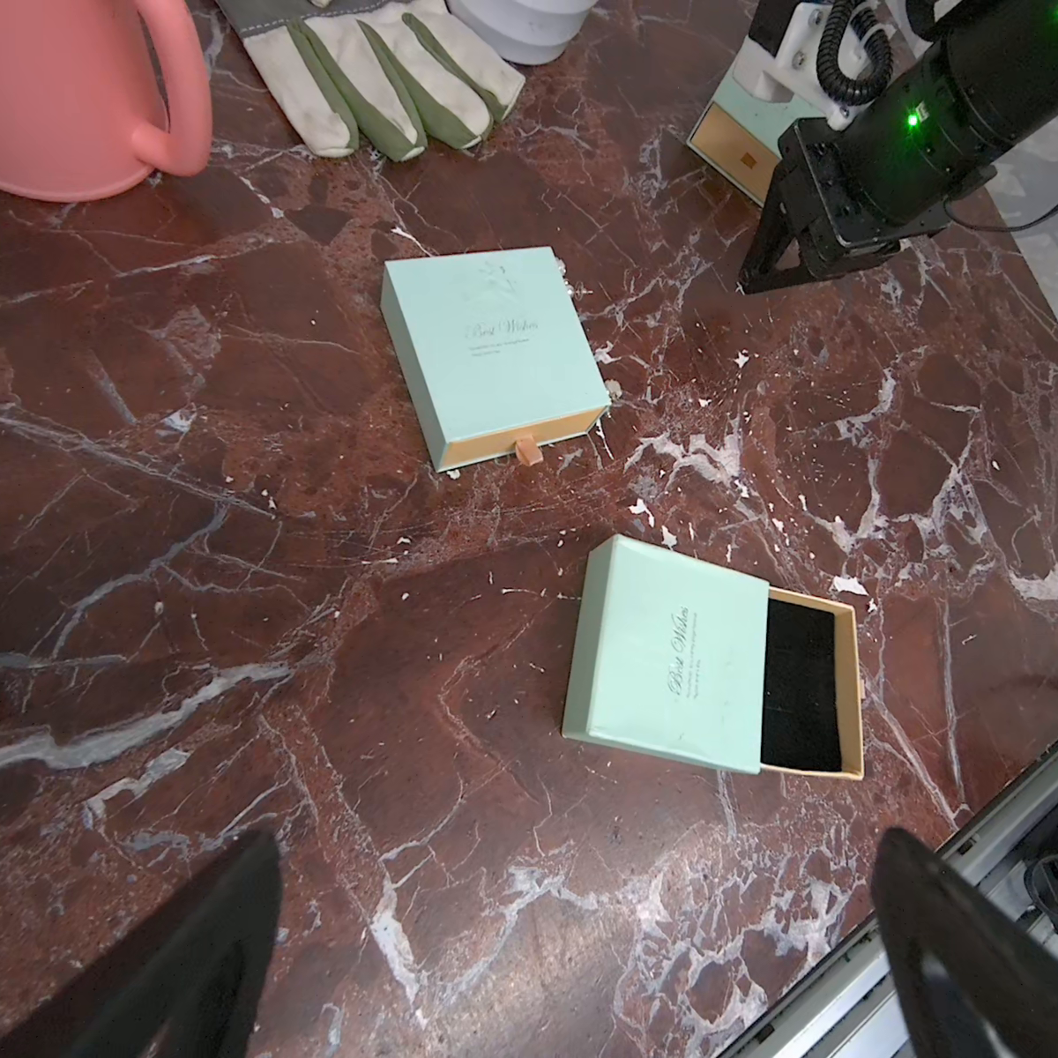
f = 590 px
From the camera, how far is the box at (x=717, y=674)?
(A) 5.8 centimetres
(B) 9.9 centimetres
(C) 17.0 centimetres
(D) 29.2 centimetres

D

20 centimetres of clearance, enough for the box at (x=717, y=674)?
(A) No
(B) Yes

B

